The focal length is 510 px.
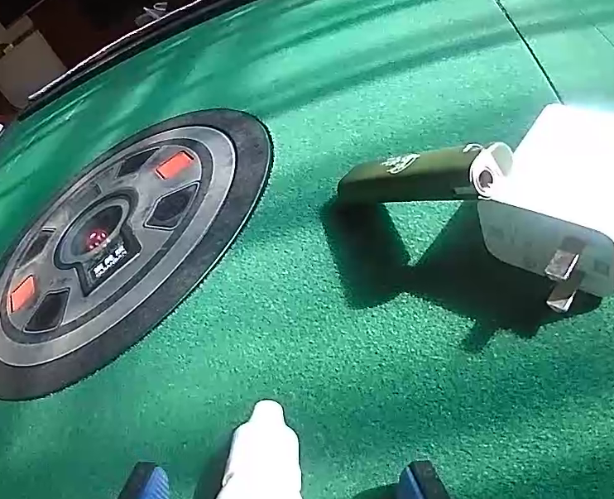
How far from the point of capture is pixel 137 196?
0.295 metres

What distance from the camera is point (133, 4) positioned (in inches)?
91.00

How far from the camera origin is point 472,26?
0.973ft

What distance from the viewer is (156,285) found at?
22.6 centimetres

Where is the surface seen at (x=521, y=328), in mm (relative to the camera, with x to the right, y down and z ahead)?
(64, 21, 140)

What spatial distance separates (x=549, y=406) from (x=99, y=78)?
66.2 cm

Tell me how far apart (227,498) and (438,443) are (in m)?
0.057

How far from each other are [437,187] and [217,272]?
0.104m

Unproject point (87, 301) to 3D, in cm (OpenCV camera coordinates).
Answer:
(-11.1, 2.4, 24.0)

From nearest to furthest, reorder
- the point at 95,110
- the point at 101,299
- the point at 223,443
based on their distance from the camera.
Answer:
the point at 223,443
the point at 101,299
the point at 95,110

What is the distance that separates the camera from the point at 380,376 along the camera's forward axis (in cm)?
14.8

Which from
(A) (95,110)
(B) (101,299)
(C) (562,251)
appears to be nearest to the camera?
(C) (562,251)

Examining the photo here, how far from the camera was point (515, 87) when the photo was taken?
0.754 feet

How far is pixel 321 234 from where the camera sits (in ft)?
0.671

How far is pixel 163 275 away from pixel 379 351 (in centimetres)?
11.7

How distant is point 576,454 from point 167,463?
12.6 centimetres

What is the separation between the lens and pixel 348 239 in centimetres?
19.6

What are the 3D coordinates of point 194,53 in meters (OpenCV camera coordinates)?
(-0.111, -0.204, 0.487)

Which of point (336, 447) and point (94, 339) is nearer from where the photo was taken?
point (336, 447)

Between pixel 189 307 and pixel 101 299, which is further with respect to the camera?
pixel 101 299

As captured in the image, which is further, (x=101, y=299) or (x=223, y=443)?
(x=101, y=299)

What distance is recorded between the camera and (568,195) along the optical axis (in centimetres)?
13.0

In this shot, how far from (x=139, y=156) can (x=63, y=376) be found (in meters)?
0.179
